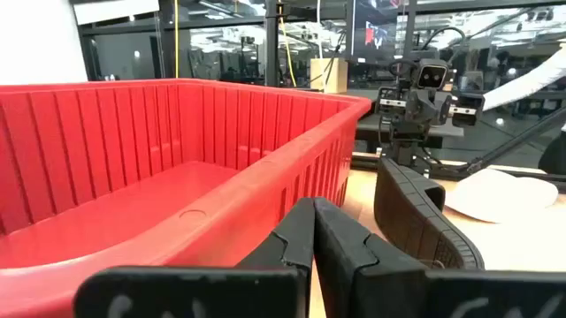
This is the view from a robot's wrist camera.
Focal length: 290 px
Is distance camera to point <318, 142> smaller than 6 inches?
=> no
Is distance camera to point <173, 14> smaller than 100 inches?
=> no
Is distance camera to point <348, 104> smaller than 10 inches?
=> no
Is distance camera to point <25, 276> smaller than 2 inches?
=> no
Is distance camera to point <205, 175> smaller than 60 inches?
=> yes
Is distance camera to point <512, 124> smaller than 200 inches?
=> yes
